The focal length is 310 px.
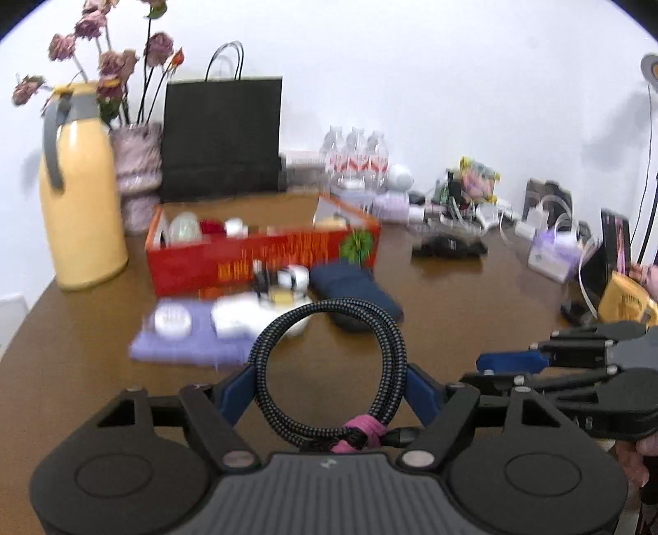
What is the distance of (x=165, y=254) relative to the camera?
0.32 m

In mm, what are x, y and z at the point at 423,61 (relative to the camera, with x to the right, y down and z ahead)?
(267, -676, 652)

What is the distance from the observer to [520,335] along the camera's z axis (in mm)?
325

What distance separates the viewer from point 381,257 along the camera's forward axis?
49.3 centimetres

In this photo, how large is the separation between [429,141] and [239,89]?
1.868 ft

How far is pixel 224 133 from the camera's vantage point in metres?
0.52

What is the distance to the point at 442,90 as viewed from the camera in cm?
71.5

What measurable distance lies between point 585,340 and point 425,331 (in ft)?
0.58

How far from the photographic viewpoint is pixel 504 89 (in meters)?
0.76

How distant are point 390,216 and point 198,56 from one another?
59.7cm

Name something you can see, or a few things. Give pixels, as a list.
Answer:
- coiled cable (329, 370)

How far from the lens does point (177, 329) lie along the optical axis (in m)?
0.27

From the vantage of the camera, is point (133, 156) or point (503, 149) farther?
point (503, 149)

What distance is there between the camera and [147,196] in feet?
1.73

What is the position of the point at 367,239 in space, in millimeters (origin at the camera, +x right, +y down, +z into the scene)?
(52, -82, 429)

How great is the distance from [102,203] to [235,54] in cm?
46.8

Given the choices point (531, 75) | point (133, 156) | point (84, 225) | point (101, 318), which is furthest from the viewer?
point (531, 75)

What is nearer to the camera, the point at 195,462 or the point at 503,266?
the point at 195,462
